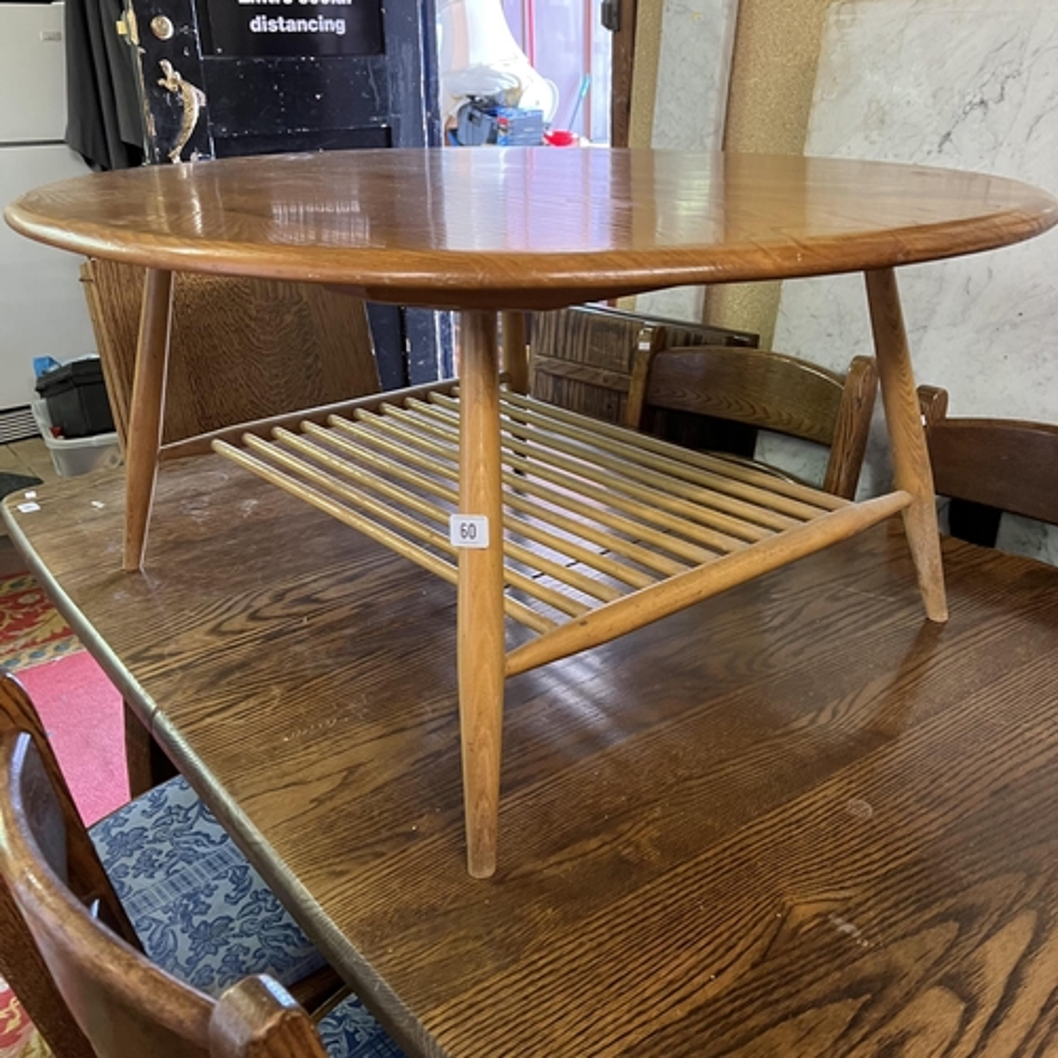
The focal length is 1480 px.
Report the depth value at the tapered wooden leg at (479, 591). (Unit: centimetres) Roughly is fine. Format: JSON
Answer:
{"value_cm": 116}
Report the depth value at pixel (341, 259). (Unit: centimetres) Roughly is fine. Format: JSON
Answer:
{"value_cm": 105}
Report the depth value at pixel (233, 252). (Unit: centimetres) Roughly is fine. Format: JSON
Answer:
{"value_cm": 107}
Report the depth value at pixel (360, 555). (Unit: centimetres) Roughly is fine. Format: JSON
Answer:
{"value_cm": 159}
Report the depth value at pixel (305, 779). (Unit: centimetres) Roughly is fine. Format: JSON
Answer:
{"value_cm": 126}
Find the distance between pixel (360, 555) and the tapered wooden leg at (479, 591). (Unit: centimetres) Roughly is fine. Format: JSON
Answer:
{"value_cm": 46}
